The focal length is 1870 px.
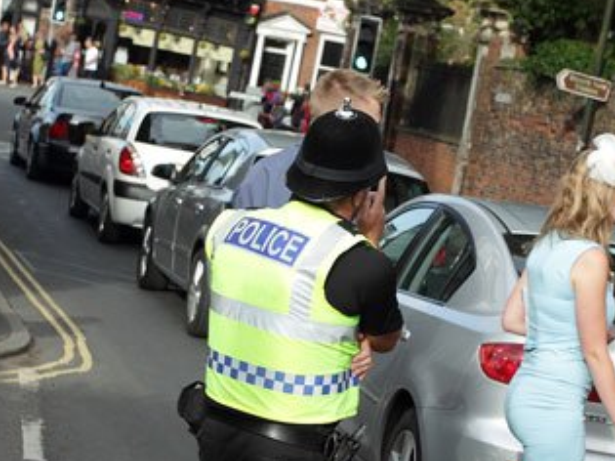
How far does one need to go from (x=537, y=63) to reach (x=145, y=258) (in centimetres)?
1484

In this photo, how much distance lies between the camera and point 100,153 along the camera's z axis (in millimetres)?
19797

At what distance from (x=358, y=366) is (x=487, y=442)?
212 cm

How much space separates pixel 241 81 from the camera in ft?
192

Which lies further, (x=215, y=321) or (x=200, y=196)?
(x=200, y=196)

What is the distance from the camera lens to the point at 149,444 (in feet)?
30.3

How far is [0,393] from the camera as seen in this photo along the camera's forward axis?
10035 mm

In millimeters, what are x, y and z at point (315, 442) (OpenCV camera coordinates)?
(20, 544, 4797)

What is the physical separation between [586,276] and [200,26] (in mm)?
53111

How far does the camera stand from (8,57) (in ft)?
177

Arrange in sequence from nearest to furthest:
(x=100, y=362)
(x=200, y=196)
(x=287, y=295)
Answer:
(x=287, y=295) → (x=100, y=362) → (x=200, y=196)

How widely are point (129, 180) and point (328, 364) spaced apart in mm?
13754

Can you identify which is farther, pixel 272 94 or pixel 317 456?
pixel 272 94

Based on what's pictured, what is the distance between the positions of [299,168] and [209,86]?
50.2 m

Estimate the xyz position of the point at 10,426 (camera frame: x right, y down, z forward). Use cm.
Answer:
(-146, 96, 917)

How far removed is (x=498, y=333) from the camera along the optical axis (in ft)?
23.0

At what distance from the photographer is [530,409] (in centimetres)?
587

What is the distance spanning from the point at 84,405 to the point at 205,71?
49.0m

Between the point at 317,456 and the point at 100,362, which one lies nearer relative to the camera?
the point at 317,456

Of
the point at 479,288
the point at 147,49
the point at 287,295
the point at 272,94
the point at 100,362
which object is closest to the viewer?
the point at 287,295

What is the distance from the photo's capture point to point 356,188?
4.78 meters

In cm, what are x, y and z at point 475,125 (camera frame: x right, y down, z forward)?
(283, -176, 3145)

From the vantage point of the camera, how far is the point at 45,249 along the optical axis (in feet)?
58.1
